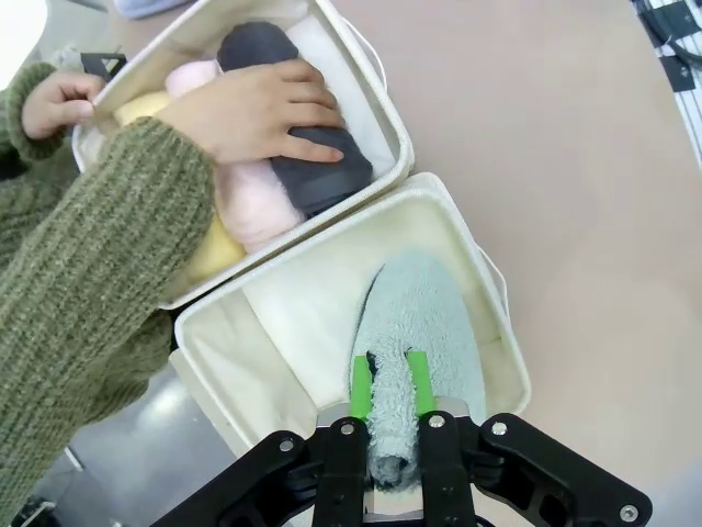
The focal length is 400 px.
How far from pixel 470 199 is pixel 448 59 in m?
0.152

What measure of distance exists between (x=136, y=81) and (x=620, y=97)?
51.0cm

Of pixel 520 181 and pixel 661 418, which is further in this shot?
pixel 661 418

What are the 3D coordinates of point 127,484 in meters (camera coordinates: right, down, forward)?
(-1.478, 1.448, 2.103)

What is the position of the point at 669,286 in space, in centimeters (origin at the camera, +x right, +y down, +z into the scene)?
(40.4, 2.2, 38.5)

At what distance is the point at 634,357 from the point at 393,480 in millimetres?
480

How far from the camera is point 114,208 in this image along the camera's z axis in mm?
238

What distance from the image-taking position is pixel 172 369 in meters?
1.684

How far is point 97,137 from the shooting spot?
0.341m

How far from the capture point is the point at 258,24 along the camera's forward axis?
1.094 feet

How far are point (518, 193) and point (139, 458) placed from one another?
2.446m

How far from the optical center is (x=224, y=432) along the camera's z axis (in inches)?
67.97

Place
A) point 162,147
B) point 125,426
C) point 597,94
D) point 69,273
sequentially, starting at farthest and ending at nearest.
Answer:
point 125,426 → point 597,94 → point 162,147 → point 69,273

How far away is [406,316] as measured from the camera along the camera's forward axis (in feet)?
0.569

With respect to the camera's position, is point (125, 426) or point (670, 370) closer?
point (670, 370)

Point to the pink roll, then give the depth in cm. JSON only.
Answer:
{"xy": [247, 199], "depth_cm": 36.7}

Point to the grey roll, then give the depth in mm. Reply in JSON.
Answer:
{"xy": [318, 175], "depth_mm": 351}

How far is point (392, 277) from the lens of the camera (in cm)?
20.8

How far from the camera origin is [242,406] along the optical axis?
396 millimetres
